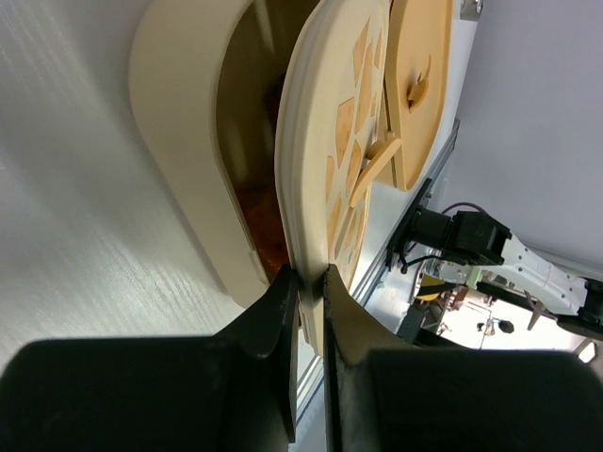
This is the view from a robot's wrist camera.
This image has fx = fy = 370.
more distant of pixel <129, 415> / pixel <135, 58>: pixel <135, 58>
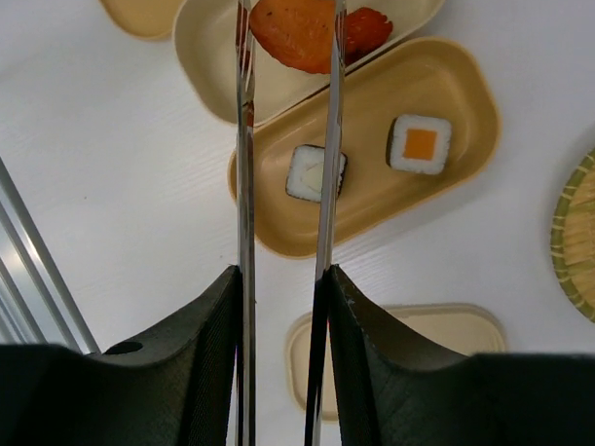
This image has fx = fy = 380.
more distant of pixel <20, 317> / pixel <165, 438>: pixel <20, 317>
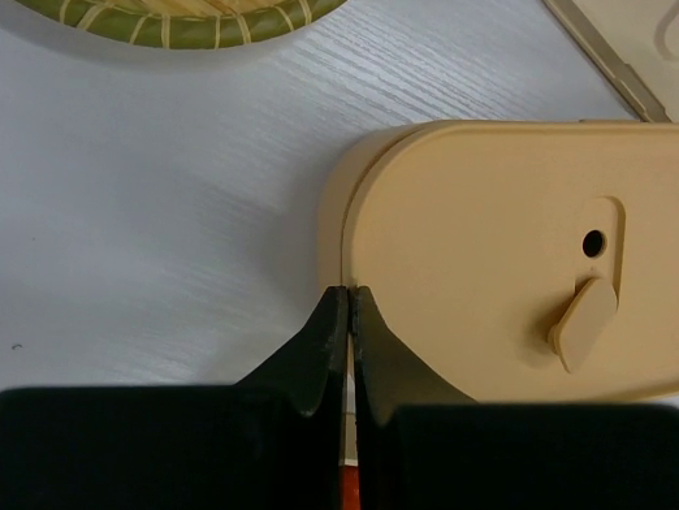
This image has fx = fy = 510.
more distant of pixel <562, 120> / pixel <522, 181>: pixel <562, 120>
